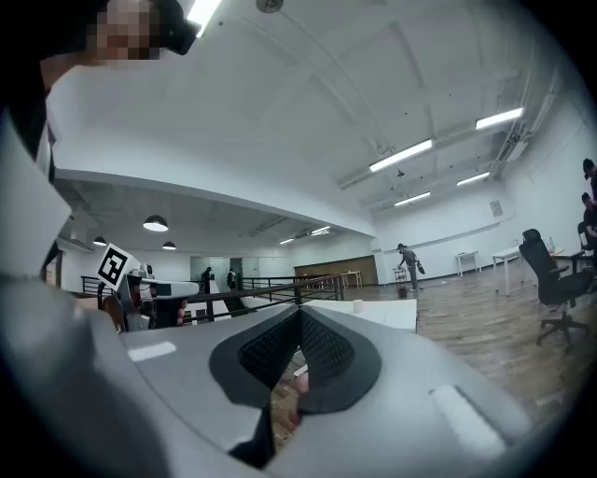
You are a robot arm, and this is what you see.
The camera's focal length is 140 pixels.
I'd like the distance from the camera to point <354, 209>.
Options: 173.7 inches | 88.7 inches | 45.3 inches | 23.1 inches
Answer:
173.7 inches
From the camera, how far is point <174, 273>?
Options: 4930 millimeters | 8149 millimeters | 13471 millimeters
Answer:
4930 millimeters
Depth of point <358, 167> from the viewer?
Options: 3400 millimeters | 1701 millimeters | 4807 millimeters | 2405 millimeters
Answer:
3400 millimeters
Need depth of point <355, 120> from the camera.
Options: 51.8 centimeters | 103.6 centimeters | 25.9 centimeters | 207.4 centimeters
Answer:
207.4 centimeters
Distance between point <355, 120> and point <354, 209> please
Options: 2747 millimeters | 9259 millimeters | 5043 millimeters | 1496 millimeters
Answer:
2747 millimeters
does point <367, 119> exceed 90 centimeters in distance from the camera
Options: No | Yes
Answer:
Yes
